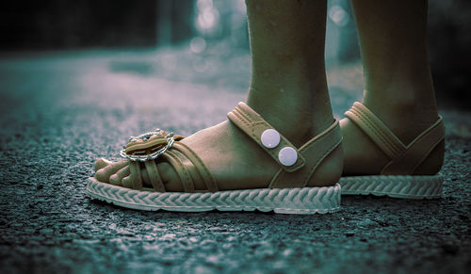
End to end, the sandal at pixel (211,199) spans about 9.4 in.
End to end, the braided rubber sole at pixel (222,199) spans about 9.4 in.
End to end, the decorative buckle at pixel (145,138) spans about 2.2 in.
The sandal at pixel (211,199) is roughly 3.6 in across.
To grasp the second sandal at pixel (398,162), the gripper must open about 4.1 in.
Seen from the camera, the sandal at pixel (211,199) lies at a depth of 24.6 in.
